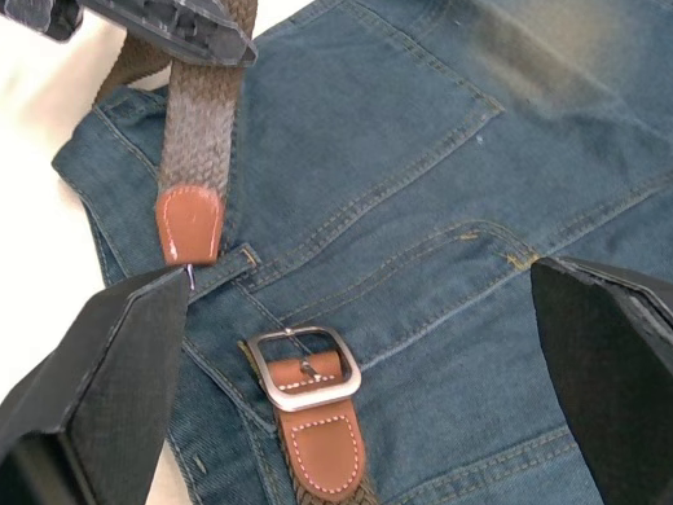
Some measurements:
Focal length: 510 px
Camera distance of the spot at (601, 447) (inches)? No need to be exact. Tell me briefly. From the lens, the spot at (601, 447) is about 3in away.
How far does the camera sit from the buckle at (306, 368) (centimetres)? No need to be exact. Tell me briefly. From where the picture was taken, the buckle at (306, 368) is about 22cm away.
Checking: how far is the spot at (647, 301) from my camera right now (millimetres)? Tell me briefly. The spot at (647, 301) lies at roughly 75mm from the camera.
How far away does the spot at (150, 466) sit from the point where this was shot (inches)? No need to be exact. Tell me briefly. The camera is separated from the spot at (150, 466) by 3in.
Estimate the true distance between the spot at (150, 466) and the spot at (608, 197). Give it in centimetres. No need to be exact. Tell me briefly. Taking depth into account, the spot at (150, 466) and the spot at (608, 197) are 31cm apart.
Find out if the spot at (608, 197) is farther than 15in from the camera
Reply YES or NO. NO
